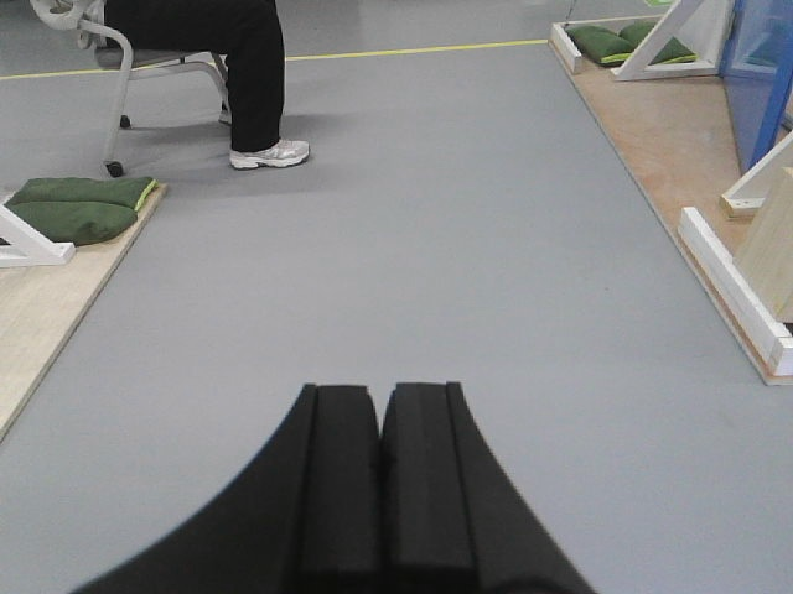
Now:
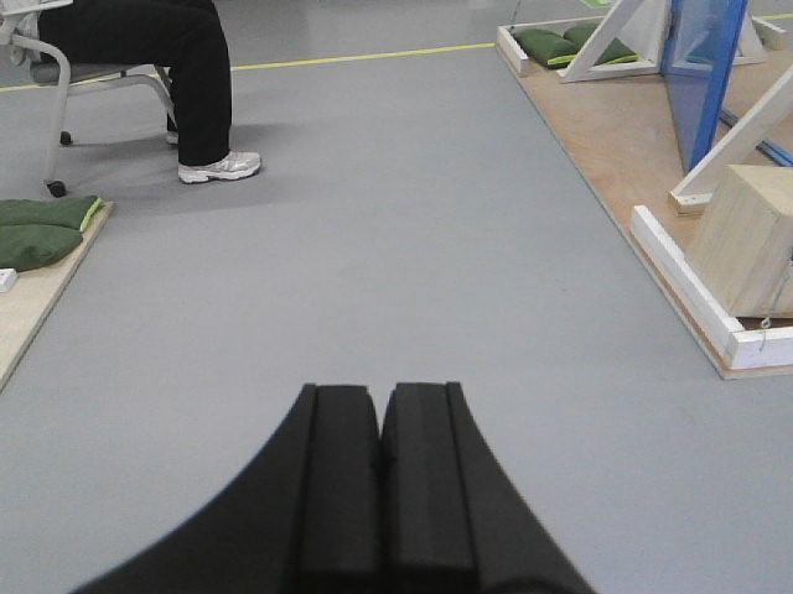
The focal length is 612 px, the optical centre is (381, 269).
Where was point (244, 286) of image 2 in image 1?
[288, 269]
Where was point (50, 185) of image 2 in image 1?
[108, 165]
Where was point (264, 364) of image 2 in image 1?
[304, 345]
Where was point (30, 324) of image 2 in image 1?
[86, 295]
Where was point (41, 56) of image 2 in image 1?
[106, 41]
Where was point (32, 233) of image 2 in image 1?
[91, 209]
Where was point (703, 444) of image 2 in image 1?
[740, 449]
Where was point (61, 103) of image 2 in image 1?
[122, 87]
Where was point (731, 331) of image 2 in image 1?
[777, 336]
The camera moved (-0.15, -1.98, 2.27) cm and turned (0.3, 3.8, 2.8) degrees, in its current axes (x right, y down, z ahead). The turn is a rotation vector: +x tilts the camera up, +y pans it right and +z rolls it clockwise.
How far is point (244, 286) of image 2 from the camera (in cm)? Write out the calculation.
Match in image 1: (288, 269)
Lens distortion: small
Without the rotation = (288, 269) rotated by (-0.3, -3.8, -2.8) degrees = (246, 278)
Parallax in y = 278 - 286 = -8 px, too small to triangulate
Depth by eye: about 166.3 cm
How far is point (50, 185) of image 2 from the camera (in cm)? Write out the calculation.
Match in image 1: (108, 165)
Lens distortion: small
Without the rotation = (108, 165) rotated by (-0.3, -3.8, -2.8) degrees = (53, 180)
Parallax in y = 180 - 185 = -5 px, too small to triangulate
Depth by eye: about 216.8 cm
